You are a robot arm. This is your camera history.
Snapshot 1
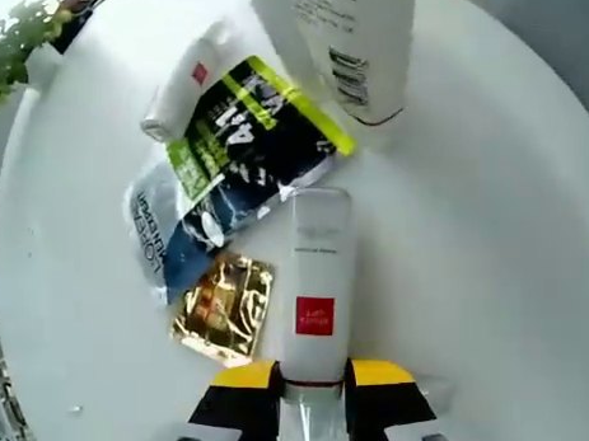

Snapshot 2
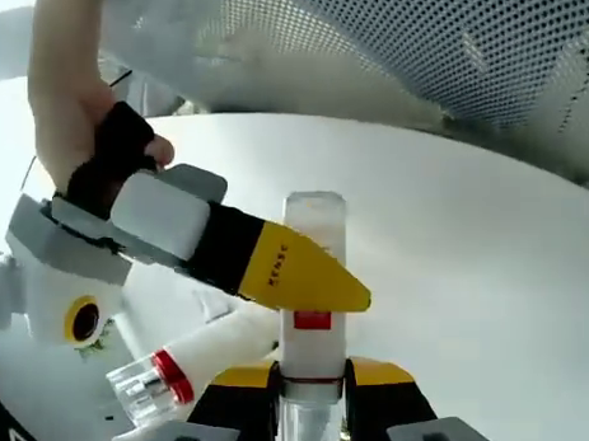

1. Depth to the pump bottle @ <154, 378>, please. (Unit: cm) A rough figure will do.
13 centimetres
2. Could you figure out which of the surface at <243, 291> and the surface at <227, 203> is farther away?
The surface at <227, 203>
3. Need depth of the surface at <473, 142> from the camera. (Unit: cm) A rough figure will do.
12 centimetres
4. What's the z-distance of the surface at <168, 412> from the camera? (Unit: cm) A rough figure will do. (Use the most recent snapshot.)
12 centimetres
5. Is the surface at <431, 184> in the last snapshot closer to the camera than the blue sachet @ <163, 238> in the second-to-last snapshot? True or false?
True
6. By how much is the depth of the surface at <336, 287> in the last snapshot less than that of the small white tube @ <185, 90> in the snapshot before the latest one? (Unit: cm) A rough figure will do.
8 centimetres
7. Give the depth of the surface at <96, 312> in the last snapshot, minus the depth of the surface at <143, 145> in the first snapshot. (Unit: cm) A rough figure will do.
-9 centimetres
